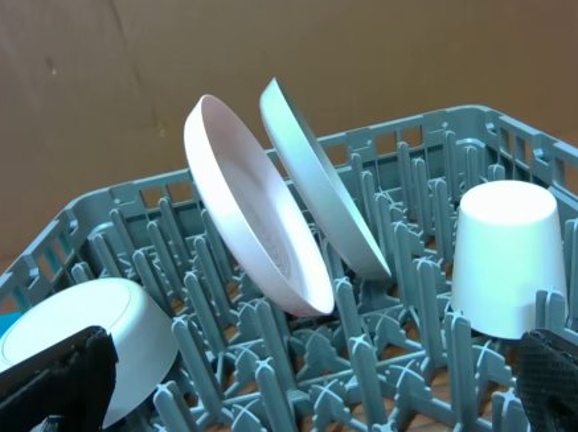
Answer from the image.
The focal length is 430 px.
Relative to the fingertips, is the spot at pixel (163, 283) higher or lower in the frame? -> In the frame, the spot at pixel (163, 283) appears higher than the fingertips.
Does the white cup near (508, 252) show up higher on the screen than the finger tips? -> Yes.
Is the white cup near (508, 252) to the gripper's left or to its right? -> Right!
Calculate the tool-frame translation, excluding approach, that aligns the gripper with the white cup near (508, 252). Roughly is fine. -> Shift 11 cm right and 7 cm down.
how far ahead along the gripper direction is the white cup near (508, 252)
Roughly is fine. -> Close to 15 cm.
